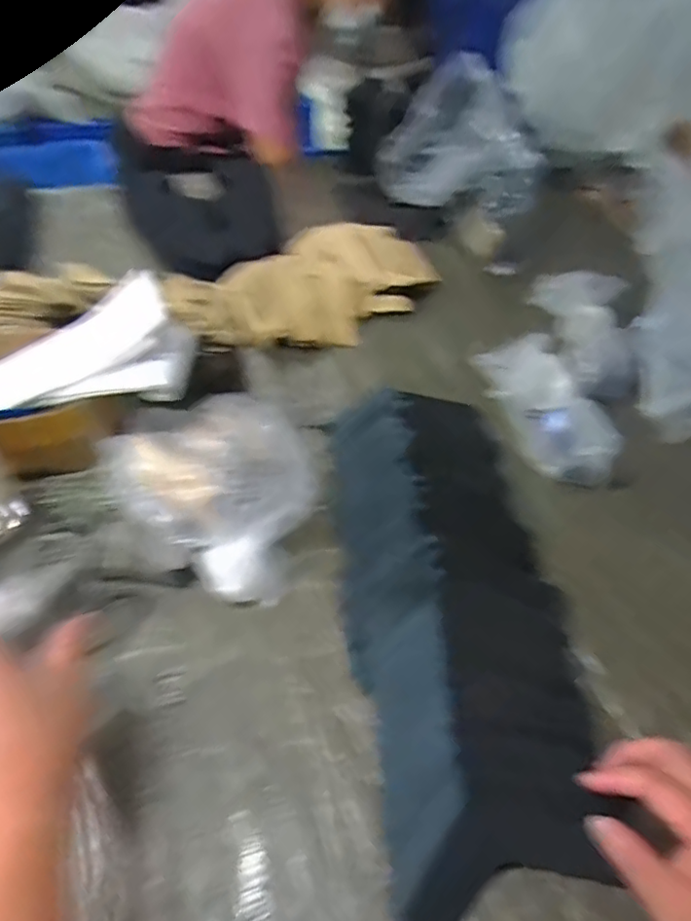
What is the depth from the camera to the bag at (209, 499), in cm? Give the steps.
Opposite edges: (105, 487), (320, 487)
Real span parallel to the image plane ≈ 19.5 cm
Apparent span = 320 - 105 = 215 px
Focal length ≈ 580 px
Distance = focal length * real span / apparent span = 580 * 19.5 / 215 = 52.6 cm
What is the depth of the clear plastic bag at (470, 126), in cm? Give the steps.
Opposite edges: (374, 160), (545, 160)
Real span parallel to the image plane ≈ 23.3 cm
Apparent span = 545 - 374 = 171 px
Distance = focal length * real span / apparent span = 580 * 23.3 / 171 = 79.0 cm
